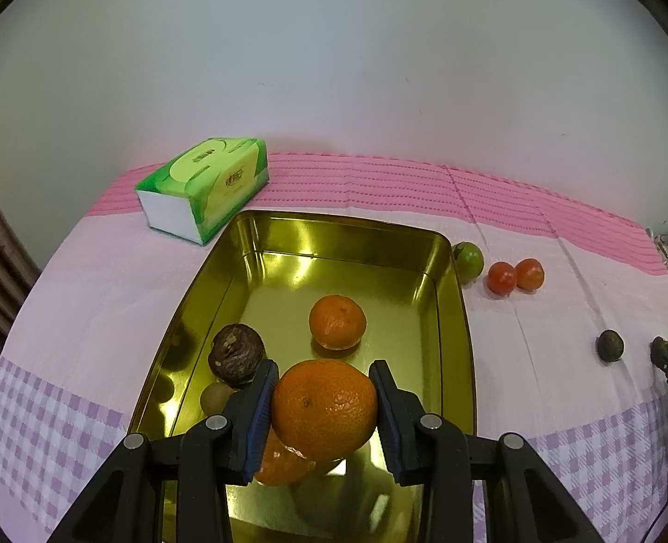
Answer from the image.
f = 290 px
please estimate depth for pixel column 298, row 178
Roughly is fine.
About 36 centimetres

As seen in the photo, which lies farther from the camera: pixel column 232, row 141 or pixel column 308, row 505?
Pixel column 232, row 141

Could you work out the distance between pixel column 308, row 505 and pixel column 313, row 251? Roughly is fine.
About 20 centimetres

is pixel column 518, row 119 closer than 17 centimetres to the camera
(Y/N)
N

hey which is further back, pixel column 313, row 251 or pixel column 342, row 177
Pixel column 342, row 177

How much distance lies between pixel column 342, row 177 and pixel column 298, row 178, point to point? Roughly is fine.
About 6 centimetres

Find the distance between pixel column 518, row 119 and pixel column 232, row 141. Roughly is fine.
About 42 centimetres

